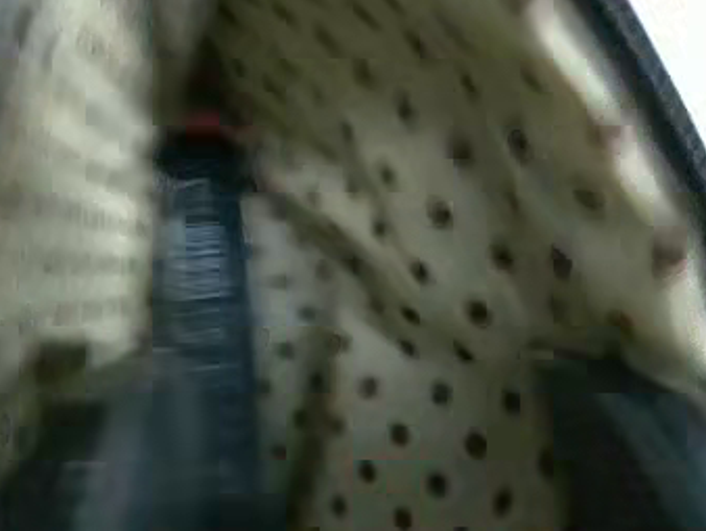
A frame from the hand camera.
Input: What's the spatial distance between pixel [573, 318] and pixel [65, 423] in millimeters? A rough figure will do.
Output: 57 millimetres
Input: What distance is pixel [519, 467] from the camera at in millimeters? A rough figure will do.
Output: 101 millimetres
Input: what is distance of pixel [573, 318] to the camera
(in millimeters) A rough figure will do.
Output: 96 millimetres
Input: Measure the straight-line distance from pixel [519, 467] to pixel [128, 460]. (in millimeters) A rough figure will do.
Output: 52 millimetres
